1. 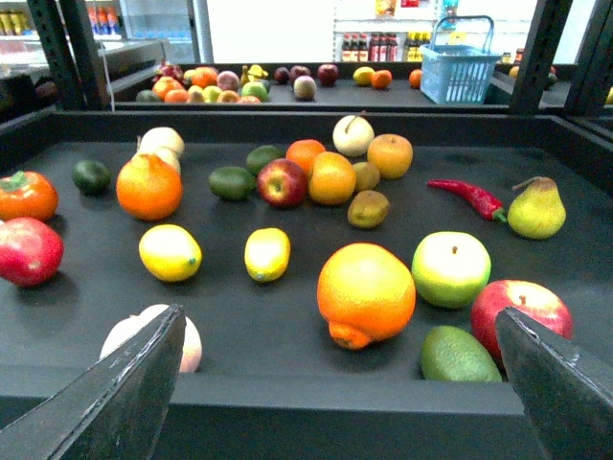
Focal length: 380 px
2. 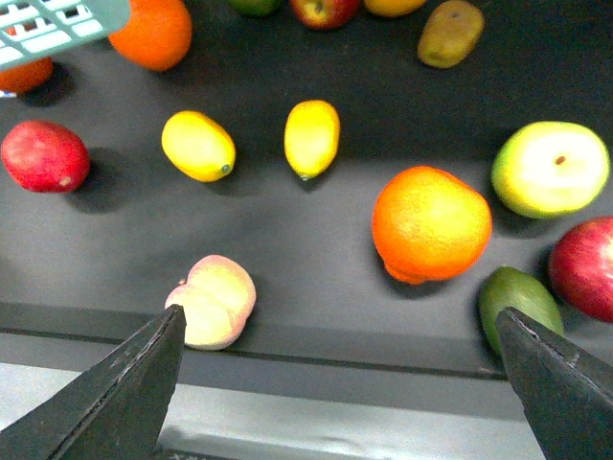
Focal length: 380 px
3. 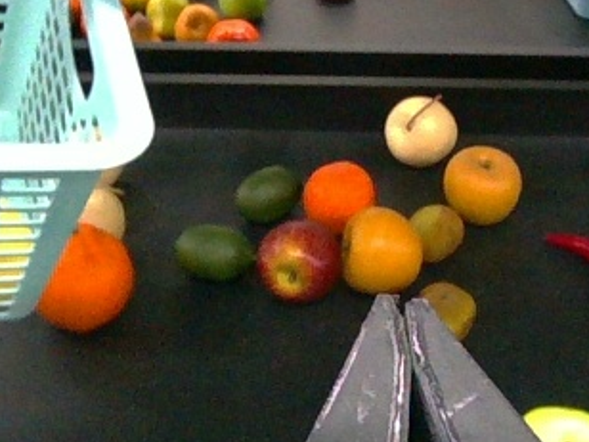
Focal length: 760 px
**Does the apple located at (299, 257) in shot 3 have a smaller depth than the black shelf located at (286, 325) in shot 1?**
Nope

